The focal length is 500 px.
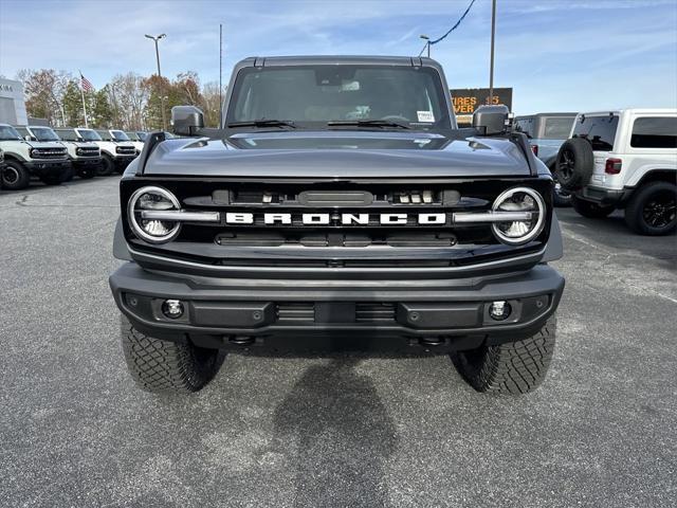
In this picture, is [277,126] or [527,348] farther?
[277,126]

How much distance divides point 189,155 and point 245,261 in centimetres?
55

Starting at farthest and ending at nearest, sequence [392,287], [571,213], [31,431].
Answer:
1. [571,213]
2. [31,431]
3. [392,287]

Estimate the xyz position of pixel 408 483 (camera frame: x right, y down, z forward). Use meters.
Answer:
(0.30, 0.98, 2.13)

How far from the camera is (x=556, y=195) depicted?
10633 mm

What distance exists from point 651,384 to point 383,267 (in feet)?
6.82

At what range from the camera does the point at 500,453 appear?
7.66ft

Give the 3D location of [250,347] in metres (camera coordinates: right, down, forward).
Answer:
(-0.41, 0.43, 2.30)

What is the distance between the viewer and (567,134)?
1141 centimetres

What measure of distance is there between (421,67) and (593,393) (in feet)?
8.18

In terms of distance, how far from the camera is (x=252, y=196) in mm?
2057

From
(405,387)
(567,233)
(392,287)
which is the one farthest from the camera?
(567,233)

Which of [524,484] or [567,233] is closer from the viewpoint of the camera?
[524,484]

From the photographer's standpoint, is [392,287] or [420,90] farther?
[420,90]

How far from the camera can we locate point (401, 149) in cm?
224

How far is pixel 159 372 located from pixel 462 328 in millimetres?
1579

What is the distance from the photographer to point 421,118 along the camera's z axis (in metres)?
3.41

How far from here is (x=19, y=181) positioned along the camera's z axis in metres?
14.2

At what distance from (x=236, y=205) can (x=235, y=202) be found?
18mm

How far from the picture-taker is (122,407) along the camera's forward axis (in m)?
2.71

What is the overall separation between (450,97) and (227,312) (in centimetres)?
240

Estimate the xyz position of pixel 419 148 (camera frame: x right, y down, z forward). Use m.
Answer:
(0.38, -0.49, 2.30)

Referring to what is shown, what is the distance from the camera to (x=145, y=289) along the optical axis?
2.06 meters
